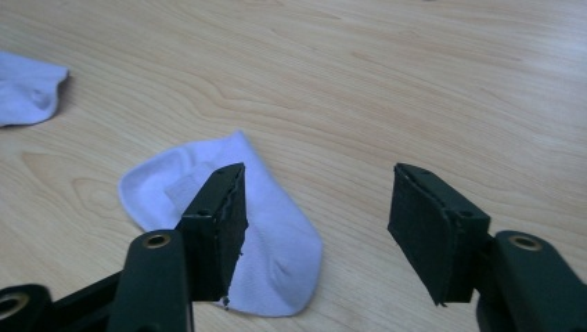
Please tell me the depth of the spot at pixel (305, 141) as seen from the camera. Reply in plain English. From where the picture was taken, the spot at pixel (305, 141) is about 22.2 cm away.
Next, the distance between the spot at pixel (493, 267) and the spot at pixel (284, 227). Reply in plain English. Taking depth into account, the spot at pixel (493, 267) and the spot at pixel (284, 227) are 11.8 cm apart.
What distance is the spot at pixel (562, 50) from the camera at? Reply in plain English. The spot at pixel (562, 50) lies at roughly 27.5 cm from the camera.
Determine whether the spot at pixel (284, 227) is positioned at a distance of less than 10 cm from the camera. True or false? False.
